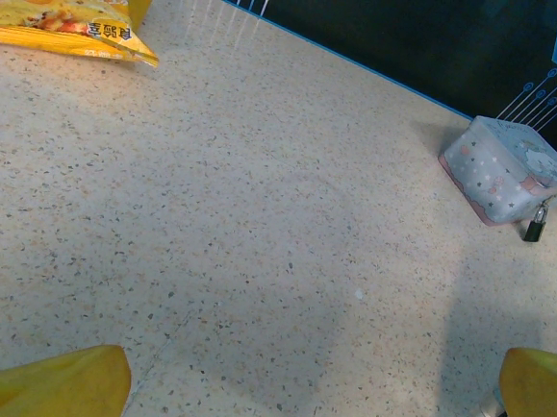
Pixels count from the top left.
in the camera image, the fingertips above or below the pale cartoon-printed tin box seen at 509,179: below
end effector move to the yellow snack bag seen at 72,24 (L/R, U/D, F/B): 19 centimetres left, 8 centimetres up, 26 centimetres forward
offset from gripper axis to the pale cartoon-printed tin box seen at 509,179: 24 centimetres right, 8 centimetres down
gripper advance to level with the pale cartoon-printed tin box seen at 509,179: 37 centimetres
